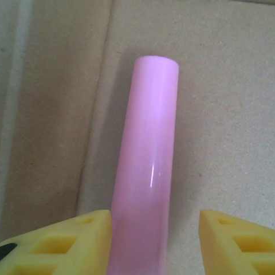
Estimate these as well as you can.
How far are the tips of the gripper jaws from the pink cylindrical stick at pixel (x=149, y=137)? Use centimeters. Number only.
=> 3.5
